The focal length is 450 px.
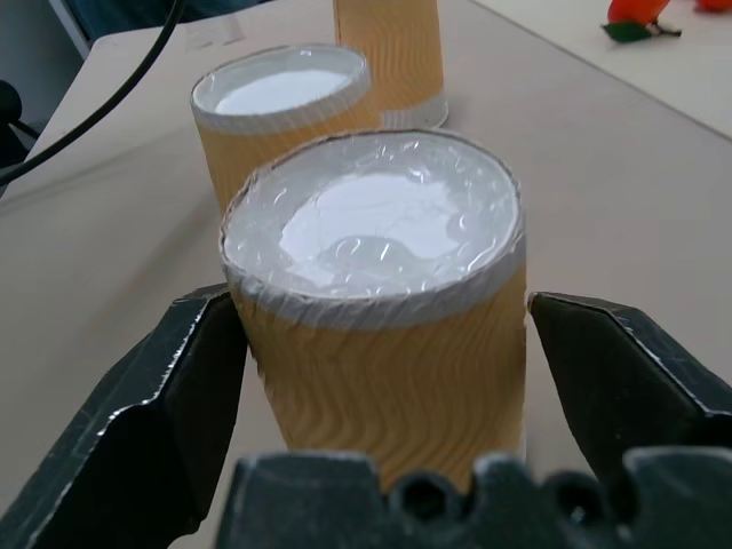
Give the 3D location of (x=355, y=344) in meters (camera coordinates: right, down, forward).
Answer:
(-0.001, 0.012, 0.074)

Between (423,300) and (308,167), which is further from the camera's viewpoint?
(308,167)

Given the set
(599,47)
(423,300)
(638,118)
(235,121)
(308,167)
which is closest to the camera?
(423,300)

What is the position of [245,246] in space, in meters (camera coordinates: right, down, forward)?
(-0.020, -0.004, 0.077)

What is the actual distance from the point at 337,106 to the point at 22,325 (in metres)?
0.163

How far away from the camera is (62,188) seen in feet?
0.886

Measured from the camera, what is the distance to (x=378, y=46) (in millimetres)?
235

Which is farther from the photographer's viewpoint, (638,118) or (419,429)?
(638,118)

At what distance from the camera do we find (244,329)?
0.088 metres

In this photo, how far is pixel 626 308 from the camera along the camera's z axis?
77 mm

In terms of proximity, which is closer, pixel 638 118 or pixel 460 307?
pixel 460 307

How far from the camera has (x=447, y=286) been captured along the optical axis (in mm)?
72

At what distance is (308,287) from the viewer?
7.5cm

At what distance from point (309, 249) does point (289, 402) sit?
0.029 meters

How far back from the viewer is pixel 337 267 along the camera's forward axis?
0.239 feet

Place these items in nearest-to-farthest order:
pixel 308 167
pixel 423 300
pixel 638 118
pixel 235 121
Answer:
pixel 423 300 < pixel 308 167 < pixel 235 121 < pixel 638 118

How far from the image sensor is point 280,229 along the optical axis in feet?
0.267

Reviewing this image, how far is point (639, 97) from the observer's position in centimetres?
26.9

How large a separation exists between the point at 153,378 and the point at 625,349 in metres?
0.069

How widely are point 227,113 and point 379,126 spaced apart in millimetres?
44

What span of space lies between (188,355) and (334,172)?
4.8 cm

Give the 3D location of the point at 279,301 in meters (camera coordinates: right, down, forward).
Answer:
(-0.013, 0.005, 0.075)

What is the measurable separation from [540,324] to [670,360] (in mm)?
33
